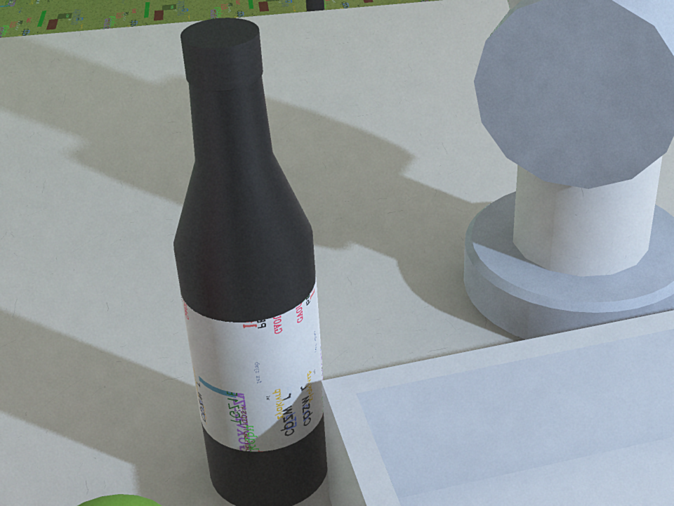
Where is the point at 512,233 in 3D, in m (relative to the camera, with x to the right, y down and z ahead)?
(0.106, -0.012, 0.622)

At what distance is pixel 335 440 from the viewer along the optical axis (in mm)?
447

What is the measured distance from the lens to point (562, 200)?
56.1cm

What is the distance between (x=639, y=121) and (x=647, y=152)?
17mm

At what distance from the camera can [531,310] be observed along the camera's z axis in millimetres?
575

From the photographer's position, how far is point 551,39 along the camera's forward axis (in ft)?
1.629

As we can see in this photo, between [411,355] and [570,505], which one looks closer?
[570,505]

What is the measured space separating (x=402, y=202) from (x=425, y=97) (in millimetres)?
169

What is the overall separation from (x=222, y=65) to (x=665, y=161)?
469mm

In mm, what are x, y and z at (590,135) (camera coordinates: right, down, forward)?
(127, -58, 515)

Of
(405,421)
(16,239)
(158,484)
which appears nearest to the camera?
(405,421)

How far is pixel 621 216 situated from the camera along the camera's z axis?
0.562 metres

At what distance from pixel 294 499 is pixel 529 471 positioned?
11.6cm

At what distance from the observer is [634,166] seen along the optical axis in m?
0.515

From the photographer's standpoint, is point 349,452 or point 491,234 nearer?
point 349,452

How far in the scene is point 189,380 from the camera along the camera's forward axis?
577 millimetres

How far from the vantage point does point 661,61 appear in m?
0.480
